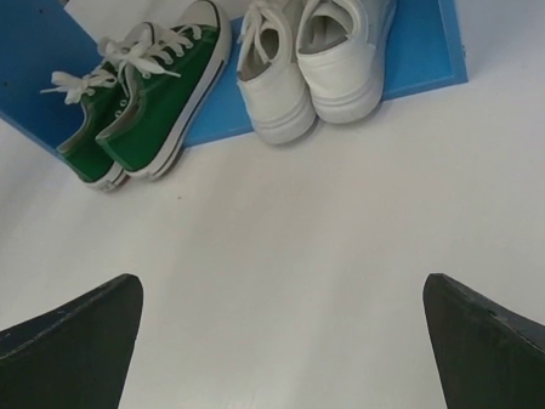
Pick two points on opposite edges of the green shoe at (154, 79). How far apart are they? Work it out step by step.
True size ≈ 9.9 cm
Opposite edges: (121, 62), (201, 104)
Size in pixels = √((201 − 121)² + (104 − 62)²) = 90 px
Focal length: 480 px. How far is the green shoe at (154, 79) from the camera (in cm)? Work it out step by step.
Depth = focal length × true size ÷ size in pixels = 480 × 9.9 ÷ 90 = 52.8 cm
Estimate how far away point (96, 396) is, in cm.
11.4
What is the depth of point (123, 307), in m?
0.132
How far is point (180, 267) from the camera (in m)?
0.493
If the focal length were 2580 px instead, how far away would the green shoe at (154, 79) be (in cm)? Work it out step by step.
Depth = focal length × true size ÷ size in pixels = 2580 × 9.9 ÷ 90 = 283.8 cm
